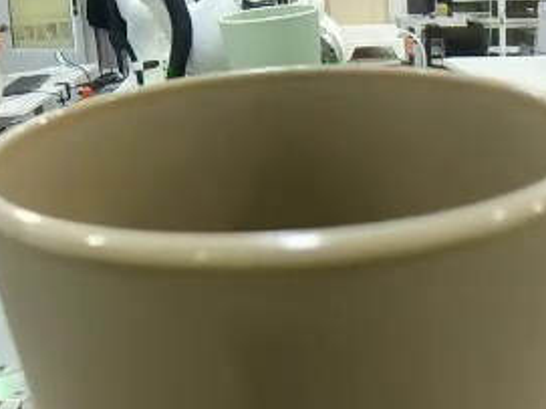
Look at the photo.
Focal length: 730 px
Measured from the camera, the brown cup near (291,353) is 2.4 inches away.
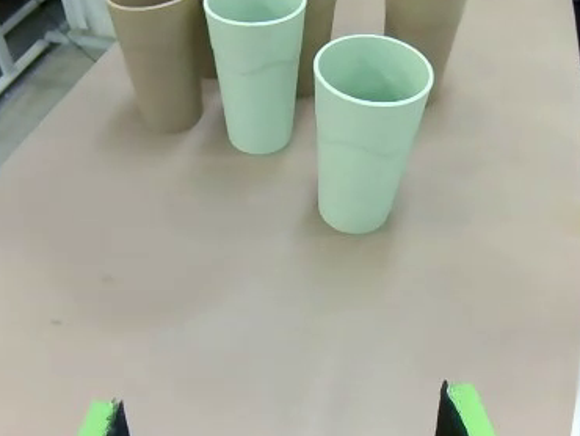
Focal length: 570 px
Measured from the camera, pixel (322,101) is 16.1 inches away.
